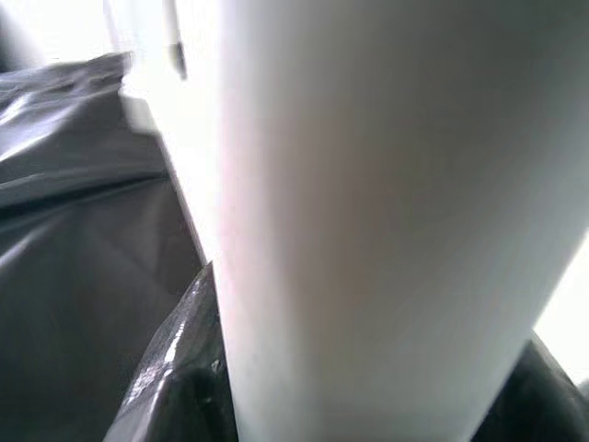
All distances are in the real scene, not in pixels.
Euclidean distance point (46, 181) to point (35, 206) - 0.026 m
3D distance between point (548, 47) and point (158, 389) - 0.067 m
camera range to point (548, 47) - 0.038 m
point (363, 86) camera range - 0.042 m
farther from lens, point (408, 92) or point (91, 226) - point (91, 226)
